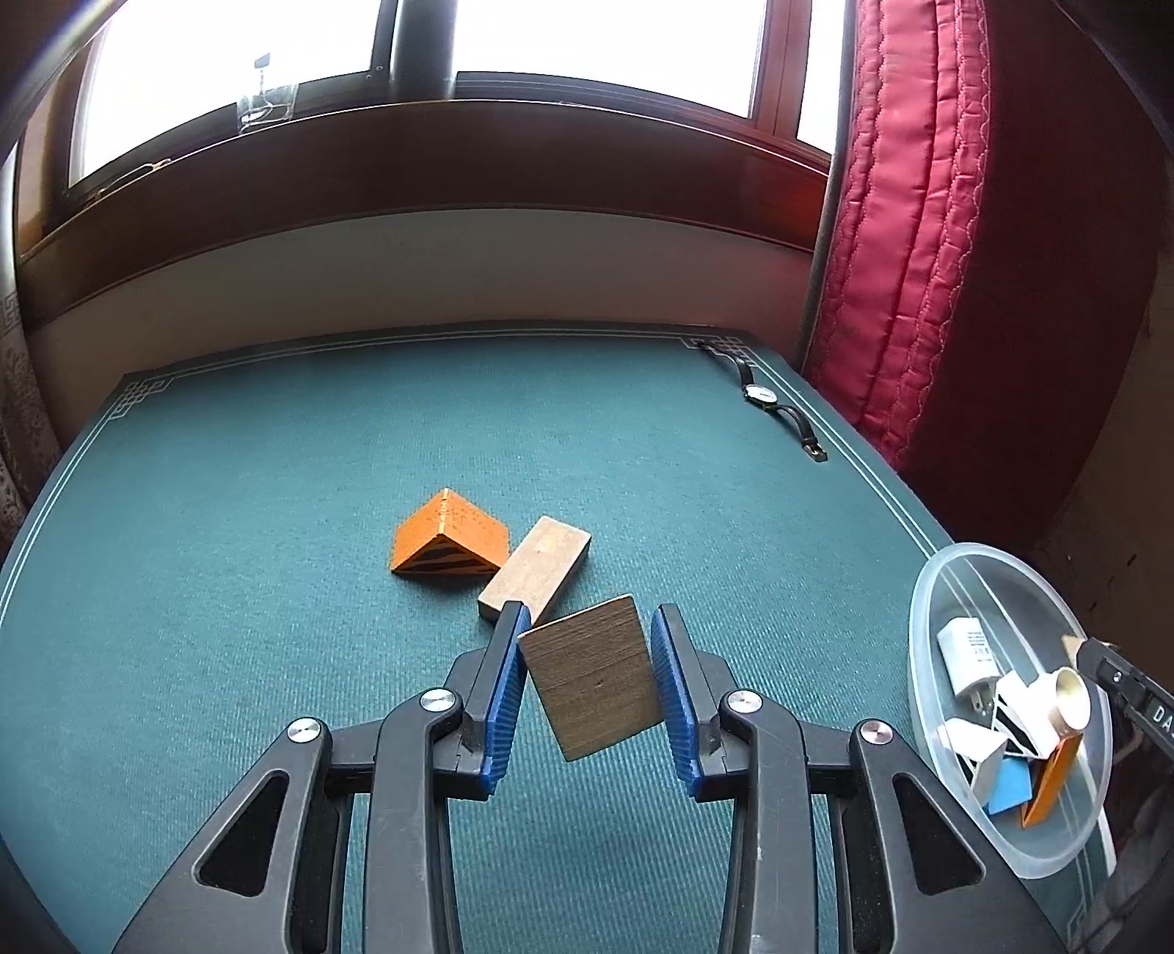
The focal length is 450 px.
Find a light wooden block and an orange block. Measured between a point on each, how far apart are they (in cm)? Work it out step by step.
Light wooden block: at (588, 664), depth ≈ 10.3 cm
Orange block: at (450, 538), depth ≈ 18.8 cm
Gap across the image ≈ 6.3 cm
Depth gap = 18.8 - 10.3 = 8.5 cm
Straight-line distance = √(gap across the image² + depth gap²) = √(6.3² + 8.5²) = 10.6 cm
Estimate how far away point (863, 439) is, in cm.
35.5
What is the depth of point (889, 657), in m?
0.191
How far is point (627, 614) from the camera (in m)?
0.106
